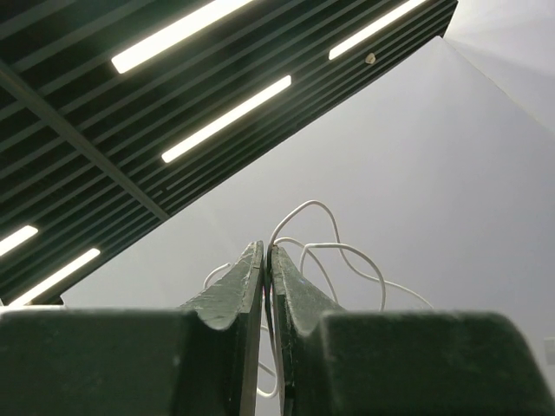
From where this photo was taken, how far away is the spot at column 194, row 196? -> About 319 cm
From where this photo was taken, how far away is the spot at column 55, row 198? -> About 215 cm
From where this photo was taken, how far away is the spot at column 69, row 190? -> About 217 cm
From where this photo was taken, how far away is the spot at column 274, row 56? -> About 241 cm
From where this photo was taken, how far away is the spot at column 280, row 13? -> About 208 cm
From where this photo was taken, how far away is the spot at column 283, row 94? -> About 281 cm
Estimate depth: the spot at column 461, row 111. -> About 87 cm
